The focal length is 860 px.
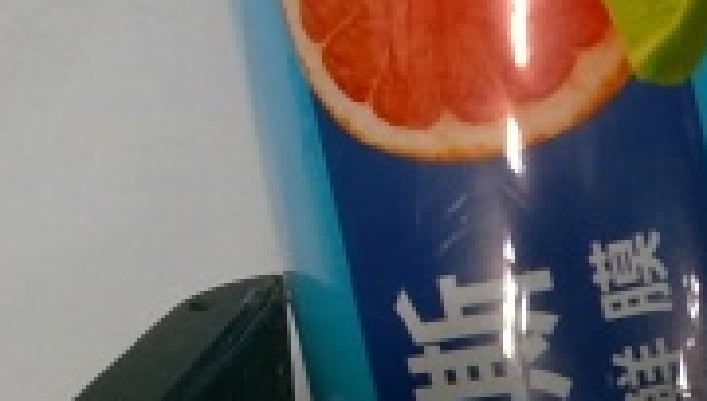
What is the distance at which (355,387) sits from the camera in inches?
2.91

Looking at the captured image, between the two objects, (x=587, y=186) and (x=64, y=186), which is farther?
(x=64, y=186)

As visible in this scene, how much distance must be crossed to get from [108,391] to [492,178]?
0.118ft

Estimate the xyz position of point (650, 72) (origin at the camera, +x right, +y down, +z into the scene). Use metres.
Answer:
(0.023, -0.010, 0.065)

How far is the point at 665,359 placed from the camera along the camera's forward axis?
63 millimetres

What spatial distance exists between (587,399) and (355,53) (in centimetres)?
3.3

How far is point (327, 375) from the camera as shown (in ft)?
0.246

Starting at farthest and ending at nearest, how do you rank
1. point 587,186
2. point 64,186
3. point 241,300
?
point 64,186 → point 241,300 → point 587,186

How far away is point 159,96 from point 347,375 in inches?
2.87

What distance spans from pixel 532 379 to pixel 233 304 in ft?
0.117

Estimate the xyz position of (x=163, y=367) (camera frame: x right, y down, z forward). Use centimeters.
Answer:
(-1.6, 1.5, 7.7)

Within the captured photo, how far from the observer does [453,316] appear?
0.068 metres

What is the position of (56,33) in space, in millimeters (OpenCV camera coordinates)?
(-42, -24, 139)

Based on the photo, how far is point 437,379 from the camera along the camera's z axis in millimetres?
69

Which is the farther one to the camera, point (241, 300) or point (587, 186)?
point (241, 300)

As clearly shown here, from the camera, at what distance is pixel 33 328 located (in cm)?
13.8

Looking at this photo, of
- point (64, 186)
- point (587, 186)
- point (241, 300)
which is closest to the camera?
point (587, 186)

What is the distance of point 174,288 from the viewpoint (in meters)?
0.134

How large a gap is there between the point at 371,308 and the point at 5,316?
0.282 ft

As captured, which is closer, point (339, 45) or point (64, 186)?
point (339, 45)

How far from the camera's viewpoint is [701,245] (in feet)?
0.209

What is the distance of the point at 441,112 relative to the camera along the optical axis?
0.068 m
